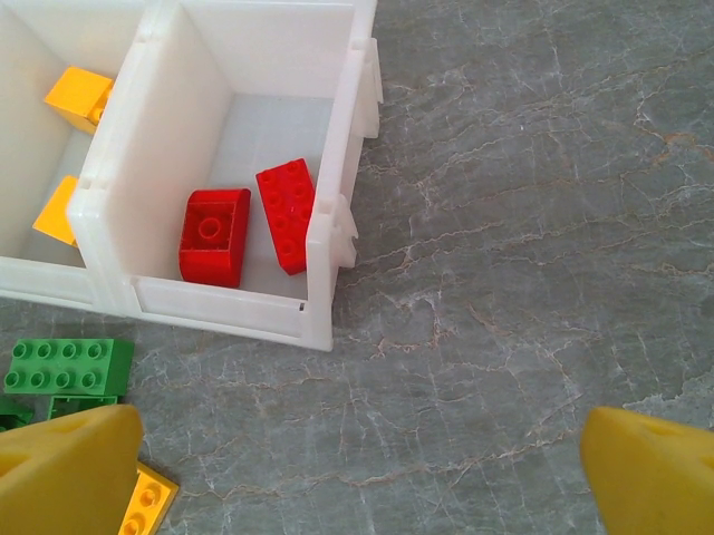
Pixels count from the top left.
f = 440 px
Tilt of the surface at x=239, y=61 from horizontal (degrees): 90°
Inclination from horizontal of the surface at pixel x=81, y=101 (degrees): 4°
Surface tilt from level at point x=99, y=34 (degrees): 87°
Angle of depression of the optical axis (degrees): 71°
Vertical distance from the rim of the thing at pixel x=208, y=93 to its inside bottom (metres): 0.08 meters
